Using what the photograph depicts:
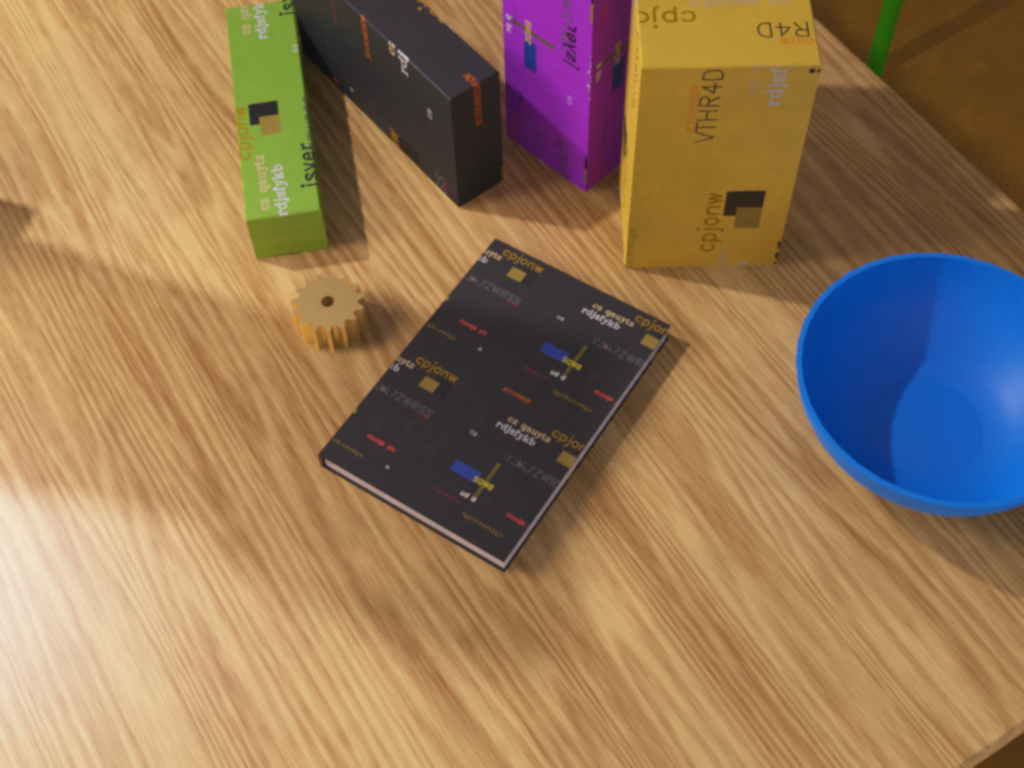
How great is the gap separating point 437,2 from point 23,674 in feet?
1.722

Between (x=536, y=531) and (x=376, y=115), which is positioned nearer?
(x=536, y=531)

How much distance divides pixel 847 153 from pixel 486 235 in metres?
0.237

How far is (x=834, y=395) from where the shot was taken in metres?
0.766

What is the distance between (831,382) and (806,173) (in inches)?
6.62

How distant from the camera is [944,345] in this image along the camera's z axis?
30.83 inches

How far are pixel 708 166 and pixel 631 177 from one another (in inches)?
1.70

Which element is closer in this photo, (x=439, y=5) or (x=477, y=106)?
(x=477, y=106)

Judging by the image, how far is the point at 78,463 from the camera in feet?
2.517

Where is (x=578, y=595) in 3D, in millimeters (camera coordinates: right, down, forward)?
(35, 110, 719)

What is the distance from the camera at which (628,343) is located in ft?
2.582

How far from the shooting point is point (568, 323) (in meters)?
0.795

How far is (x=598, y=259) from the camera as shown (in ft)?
2.746

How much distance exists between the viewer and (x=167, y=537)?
2.433ft

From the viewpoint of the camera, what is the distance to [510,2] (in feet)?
2.597

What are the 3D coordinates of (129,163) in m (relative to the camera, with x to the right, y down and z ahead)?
(-0.245, -0.141, 0.886)

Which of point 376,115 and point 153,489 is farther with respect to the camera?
point 376,115
